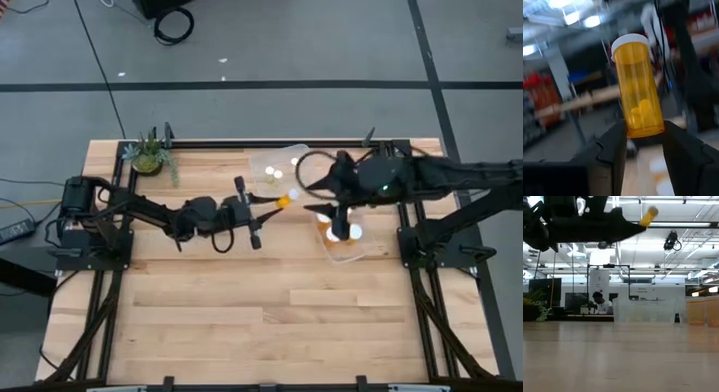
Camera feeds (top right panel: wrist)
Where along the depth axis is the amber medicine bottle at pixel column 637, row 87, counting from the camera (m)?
~0.104 m.
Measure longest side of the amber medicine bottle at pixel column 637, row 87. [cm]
~6.5 cm.
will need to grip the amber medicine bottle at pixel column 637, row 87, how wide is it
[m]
~0.022 m.
